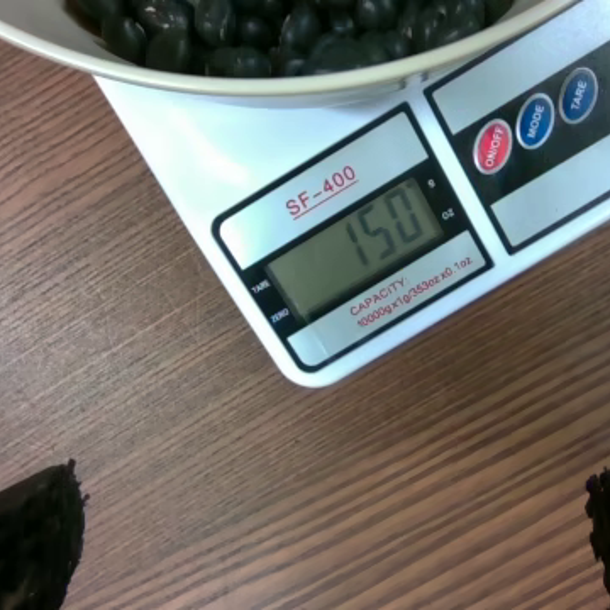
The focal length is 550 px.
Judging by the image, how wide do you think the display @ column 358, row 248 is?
21mm.

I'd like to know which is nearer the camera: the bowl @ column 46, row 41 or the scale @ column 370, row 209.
The bowl.

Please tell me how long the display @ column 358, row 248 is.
51mm.

